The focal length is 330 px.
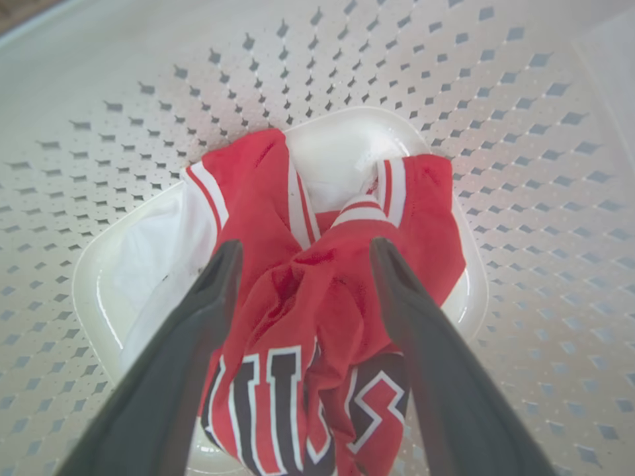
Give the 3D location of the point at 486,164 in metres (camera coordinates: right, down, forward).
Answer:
(0.103, -0.045, 0.200)

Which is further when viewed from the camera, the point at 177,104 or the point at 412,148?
the point at 412,148

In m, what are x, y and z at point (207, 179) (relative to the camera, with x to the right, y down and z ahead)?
(-0.065, -0.034, 0.191)

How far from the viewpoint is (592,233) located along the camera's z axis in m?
0.154

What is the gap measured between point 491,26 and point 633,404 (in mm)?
175

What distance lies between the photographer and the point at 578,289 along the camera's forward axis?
0.172 metres

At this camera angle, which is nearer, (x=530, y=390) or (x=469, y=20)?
(x=469, y=20)

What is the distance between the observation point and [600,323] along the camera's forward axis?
16.2 cm

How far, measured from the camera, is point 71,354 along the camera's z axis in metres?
0.181

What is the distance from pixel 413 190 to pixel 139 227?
17.9 centimetres

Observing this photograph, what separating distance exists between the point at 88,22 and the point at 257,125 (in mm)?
110

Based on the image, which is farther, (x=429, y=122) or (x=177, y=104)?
(x=429, y=122)

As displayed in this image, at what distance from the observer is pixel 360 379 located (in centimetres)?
12.6

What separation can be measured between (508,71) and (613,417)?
0.542 feet

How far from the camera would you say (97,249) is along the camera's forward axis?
20.7cm

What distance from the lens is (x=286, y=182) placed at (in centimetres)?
18.4

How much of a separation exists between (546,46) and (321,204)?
14.2cm

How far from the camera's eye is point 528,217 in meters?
0.190

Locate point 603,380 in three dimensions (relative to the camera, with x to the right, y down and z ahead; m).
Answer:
(0.139, 0.069, 0.157)

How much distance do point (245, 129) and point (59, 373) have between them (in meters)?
0.166

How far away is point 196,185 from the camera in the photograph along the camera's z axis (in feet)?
0.639
